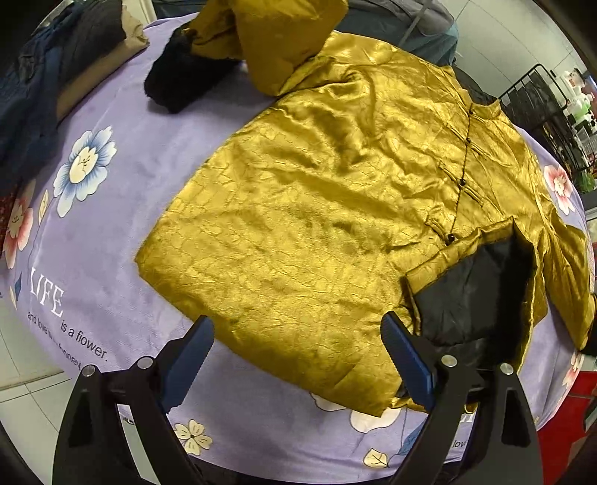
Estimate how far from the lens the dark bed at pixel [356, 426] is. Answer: I can't spot any dark bed.
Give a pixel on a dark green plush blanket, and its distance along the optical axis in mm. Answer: This photo doesn't show any dark green plush blanket.
